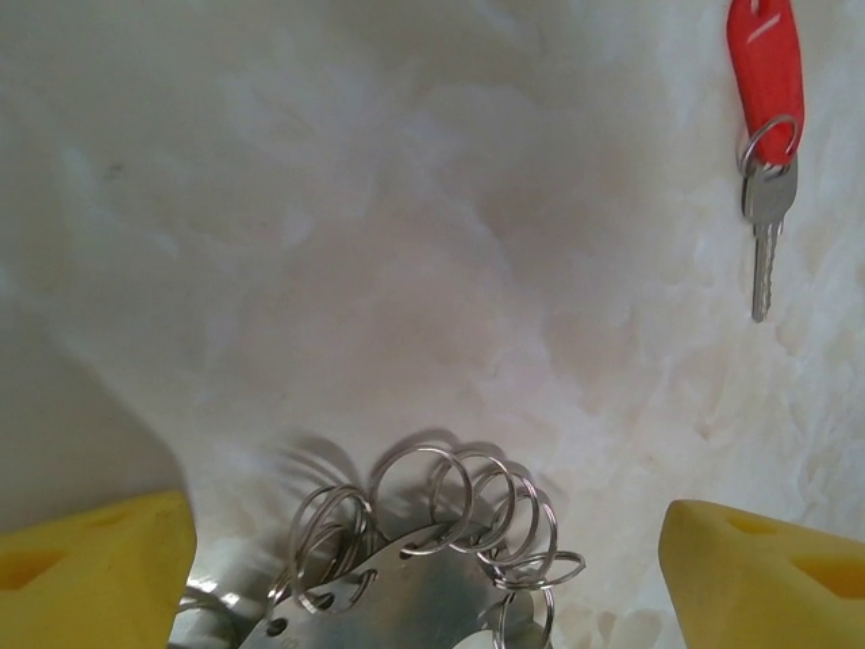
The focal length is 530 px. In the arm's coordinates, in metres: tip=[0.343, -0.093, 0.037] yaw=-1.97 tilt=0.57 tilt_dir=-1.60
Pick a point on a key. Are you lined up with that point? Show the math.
Key: pixel (767, 183)
Spot straight below the gripper: (372, 466)
Gap right in the image ≈ 0.122 m
Gap up in the image ≈ 0.060 m
Image right, in the arm's axes = (cos(yaw), sin(yaw)) = (cos(-1.97), sin(-1.97)) = (-0.389, -0.921)
Image up, in the arm's axes = (-sin(yaw), cos(yaw)) = (0.921, -0.389)
Move = gap right × image right + gap up × image up = 0.122 × (-0.389, -0.921) + 0.060 × (0.921, -0.389) = (0.008, -0.136) m
Target = tip + move = (0.343, -0.093) + (0.008, -0.136) = (0.351, -0.229) m
Distance to move = √(0.008² + (-0.136)²) = 0.136 m
Lined up (within 0.02 m)? 0.136 ≥ 0.02, so no
